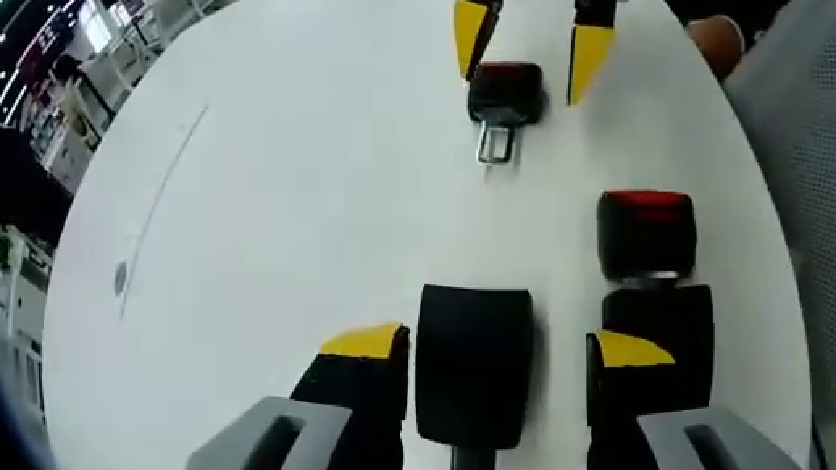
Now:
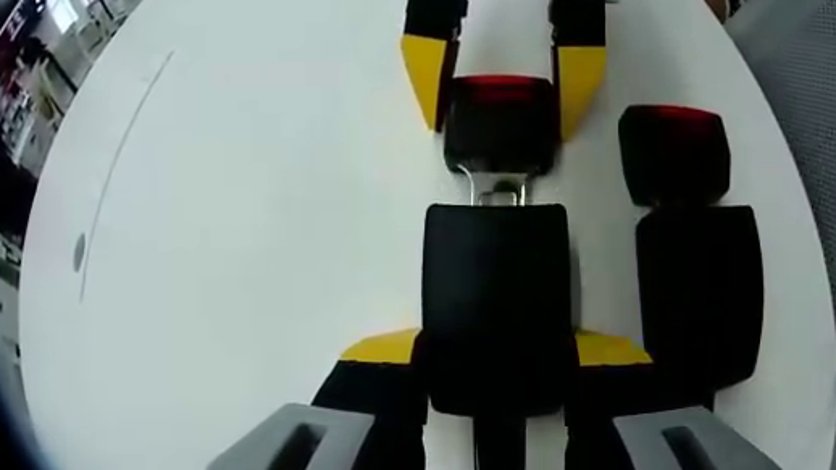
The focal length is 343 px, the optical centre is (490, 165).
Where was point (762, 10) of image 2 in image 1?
[765, 64]
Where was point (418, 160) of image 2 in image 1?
[430, 229]
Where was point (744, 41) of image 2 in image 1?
[747, 96]
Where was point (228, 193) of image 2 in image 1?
[265, 243]
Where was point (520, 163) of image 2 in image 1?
moved
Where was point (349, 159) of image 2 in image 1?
[371, 224]
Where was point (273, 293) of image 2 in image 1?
[304, 332]
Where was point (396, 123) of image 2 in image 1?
[412, 194]
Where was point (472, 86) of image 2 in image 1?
moved
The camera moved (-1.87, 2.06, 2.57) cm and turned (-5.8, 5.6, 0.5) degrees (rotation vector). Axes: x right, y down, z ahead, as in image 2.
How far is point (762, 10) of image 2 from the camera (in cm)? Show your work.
In image 1: (765, 64)
Lens distortion: too large to triangulate
Depth ≈ 19.9 cm
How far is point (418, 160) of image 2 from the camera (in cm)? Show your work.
In image 1: (430, 229)
Lens distortion: small
Corrected for the turn = (430, 229) rotated by (5.8, -5.6, -0.5) degrees = (396, 195)
Parallax in y = 195 − 160 = 35 px
Pixels from centre = 195 − 165 = 30 px
Depth = (focal length × move down − pixels from centre × move ahead) / parallax = (343 × 2.06 − 30 × 2.57) / 35 = (706.58 − 77.1) / 35 = 629.48 / 35 = 18.0 cm
